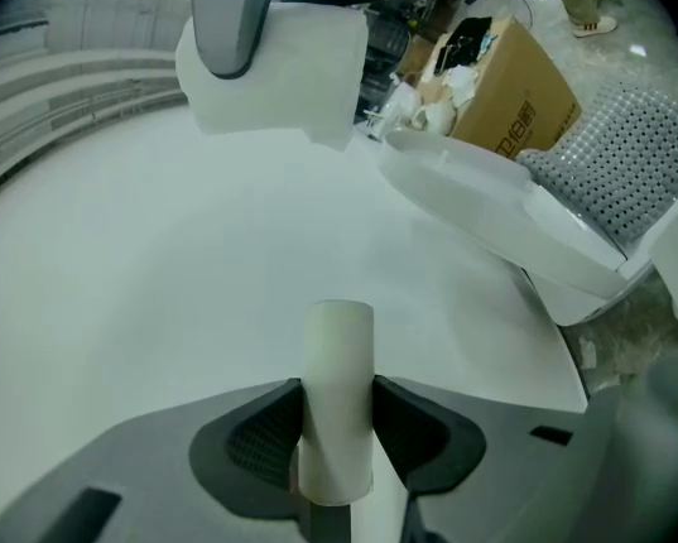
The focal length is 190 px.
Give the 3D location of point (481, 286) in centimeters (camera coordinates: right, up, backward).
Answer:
(28.2, -2.5, -33.0)

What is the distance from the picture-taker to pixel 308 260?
26.1 centimetres

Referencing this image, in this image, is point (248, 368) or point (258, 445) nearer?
point (258, 445)

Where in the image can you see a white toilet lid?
(509, 207)

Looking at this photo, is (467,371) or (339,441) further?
(467,371)

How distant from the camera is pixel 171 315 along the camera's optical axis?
5.94 inches

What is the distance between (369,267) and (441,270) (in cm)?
14.5

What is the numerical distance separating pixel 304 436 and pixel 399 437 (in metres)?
0.056

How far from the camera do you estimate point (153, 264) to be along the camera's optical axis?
0.578 feet

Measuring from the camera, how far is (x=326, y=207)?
1.176ft

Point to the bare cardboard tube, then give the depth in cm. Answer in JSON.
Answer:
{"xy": [336, 395], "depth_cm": 9.3}

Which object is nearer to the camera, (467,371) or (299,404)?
(299,404)

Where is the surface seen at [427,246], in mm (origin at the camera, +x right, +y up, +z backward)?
(173, 49, -356)

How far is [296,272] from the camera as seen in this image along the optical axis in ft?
0.795

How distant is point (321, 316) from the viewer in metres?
0.104

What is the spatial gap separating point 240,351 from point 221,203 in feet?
0.867

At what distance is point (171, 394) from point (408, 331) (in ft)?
0.860

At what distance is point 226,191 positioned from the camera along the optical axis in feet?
1.060

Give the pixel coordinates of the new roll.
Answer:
(285, 63)

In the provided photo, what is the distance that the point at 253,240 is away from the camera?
0.258 meters
